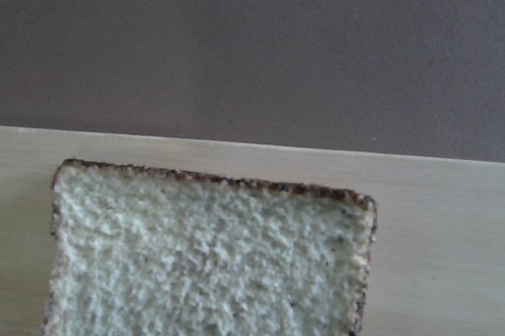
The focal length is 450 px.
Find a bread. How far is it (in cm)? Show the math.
Location: (204, 308)
Opposite edges: (50, 295), (359, 328)
Size in pixels = √((359 − 50)² + (328 − 295)²) = 311 px
Actual size ≈ 10.7 cm
Distance from the camera = focal length × actual size ÷ size in pixels = 450 × 10.7 ÷ 311 = 15.5 cm
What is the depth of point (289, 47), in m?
0.181
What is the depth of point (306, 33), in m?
0.180
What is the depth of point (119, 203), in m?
0.159
